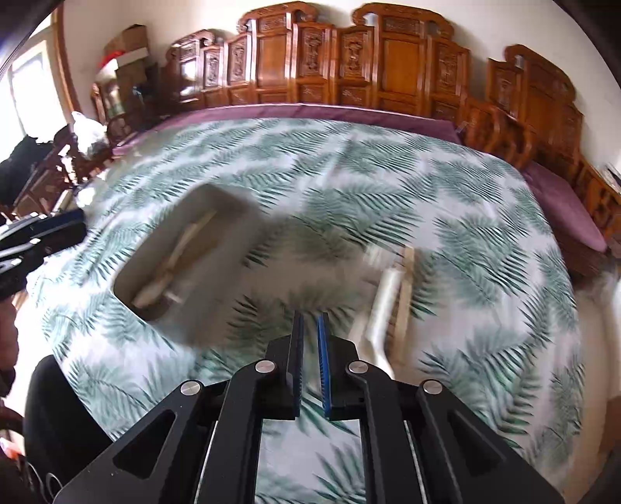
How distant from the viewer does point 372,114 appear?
921mm

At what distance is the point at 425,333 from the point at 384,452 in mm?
207

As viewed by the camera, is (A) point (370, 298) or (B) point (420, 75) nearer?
(A) point (370, 298)

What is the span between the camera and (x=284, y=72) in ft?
3.348

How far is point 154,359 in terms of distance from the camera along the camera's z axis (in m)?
0.212

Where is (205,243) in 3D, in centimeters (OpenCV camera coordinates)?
(-14.5, -2.6, 31.4)

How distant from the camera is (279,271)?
28.0cm

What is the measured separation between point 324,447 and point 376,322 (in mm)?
127

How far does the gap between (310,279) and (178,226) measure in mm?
207

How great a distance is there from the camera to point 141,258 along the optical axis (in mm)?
254

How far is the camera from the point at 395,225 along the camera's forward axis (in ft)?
1.043

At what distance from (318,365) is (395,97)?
1237mm

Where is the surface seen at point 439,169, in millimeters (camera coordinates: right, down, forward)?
(270, -192, 416)

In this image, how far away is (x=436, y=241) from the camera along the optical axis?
296 millimetres

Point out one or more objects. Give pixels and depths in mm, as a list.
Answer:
- tray [217,279]: 248 mm

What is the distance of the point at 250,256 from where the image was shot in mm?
296

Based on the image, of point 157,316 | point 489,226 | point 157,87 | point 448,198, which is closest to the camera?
point 157,316

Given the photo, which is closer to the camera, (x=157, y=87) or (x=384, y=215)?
(x=384, y=215)
